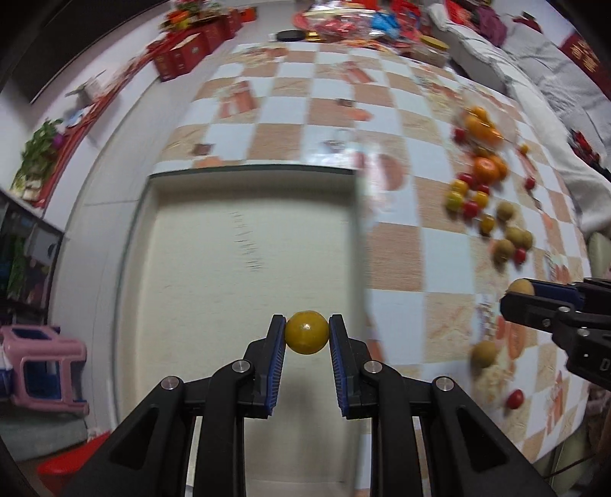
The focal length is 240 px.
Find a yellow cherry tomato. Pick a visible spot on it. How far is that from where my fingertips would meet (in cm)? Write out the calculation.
Where the fingertips would meet: pixel (307, 322), depth ≈ 13.1 cm
Yellow cherry tomato: pixel (306, 330), depth ≈ 11.0 cm
Ahead = object depth - fingertip depth = 11.0 - 13.1 = -2.1 cm
Right of the fingertips ≈ 0.0 cm
Down from the fingertips ≈ -0.1 cm
Straight-line distance = sqrt(ahead^2 + right^2 + down^2) = sqrt((-2.1)^2 + 0.0^2 + (-0.1)^2) = 2.1 cm
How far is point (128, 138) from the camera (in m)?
1.017
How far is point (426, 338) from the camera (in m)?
0.185
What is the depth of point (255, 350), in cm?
9.2
